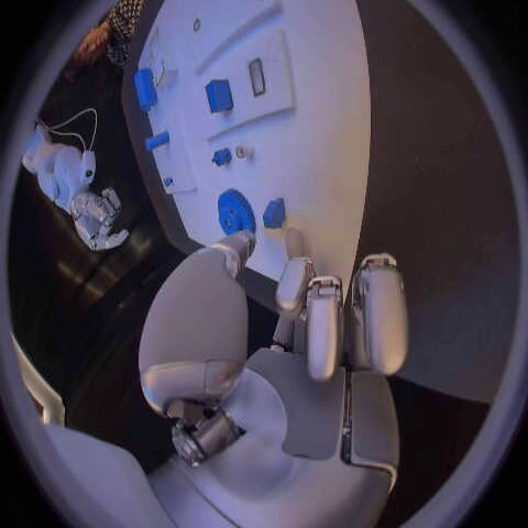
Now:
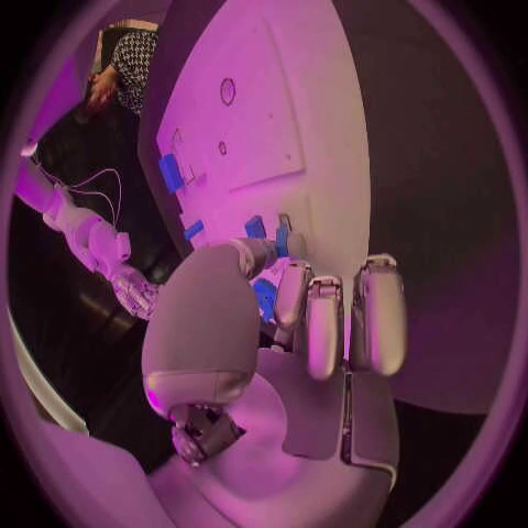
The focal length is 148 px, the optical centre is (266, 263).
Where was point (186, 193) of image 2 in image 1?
[157, 110]
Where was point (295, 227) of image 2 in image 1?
[268, 81]
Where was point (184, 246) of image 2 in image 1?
[156, 191]
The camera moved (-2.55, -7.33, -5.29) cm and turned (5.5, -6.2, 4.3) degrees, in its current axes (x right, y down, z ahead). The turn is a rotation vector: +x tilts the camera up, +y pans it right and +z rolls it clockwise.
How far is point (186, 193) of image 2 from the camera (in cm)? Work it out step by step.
Same point in image 1: (157, 110)
Lens distortion: too large to triangulate
Estimated depth ≈ 26.4 cm
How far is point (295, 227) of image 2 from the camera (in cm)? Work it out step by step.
Same point in image 1: (268, 81)
Lens distortion: too large to triangulate
Estimated depth ≈ 14.2 cm
